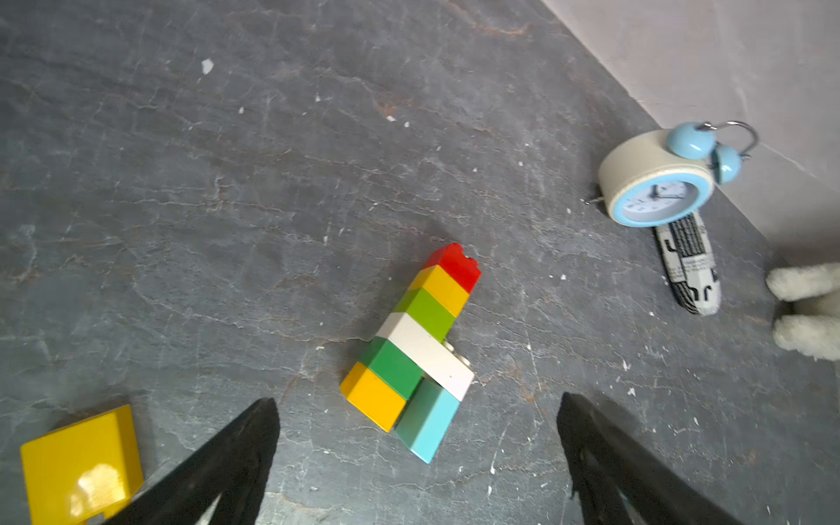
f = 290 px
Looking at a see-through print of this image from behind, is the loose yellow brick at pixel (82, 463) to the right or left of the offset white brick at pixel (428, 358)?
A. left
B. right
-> B
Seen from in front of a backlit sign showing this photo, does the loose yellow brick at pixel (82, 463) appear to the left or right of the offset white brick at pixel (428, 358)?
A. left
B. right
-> A
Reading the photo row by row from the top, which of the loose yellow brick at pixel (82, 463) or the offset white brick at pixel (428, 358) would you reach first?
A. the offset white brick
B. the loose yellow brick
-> A
